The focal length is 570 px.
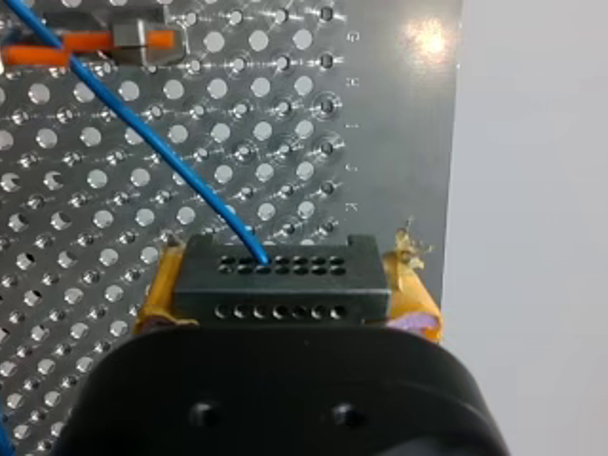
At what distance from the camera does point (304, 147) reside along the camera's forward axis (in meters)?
0.276

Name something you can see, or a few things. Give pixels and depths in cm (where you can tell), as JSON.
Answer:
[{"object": "blue cable", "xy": [152, 137]}, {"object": "connector", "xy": [272, 268], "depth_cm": 11.9}]

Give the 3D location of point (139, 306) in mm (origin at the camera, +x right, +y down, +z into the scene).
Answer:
(-86, 41, 294)

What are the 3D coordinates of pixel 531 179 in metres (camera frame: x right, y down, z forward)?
(0.119, -0.025, 0.306)

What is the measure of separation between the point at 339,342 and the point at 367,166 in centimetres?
20.6

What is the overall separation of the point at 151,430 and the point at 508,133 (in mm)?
268

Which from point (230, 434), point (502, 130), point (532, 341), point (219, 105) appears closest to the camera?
point (230, 434)

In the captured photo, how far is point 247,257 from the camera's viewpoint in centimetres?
12.3

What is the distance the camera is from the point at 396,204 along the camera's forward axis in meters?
0.291

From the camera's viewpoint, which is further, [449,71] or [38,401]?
[38,401]

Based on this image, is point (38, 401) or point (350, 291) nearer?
point (350, 291)

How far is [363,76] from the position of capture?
268 mm

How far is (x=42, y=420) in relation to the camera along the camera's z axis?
0.308m

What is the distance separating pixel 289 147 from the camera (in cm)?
27.5

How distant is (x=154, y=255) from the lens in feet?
0.936

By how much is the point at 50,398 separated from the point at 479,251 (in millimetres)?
248

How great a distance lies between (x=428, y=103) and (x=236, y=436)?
0.234 m

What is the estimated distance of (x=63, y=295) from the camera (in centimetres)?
28.6
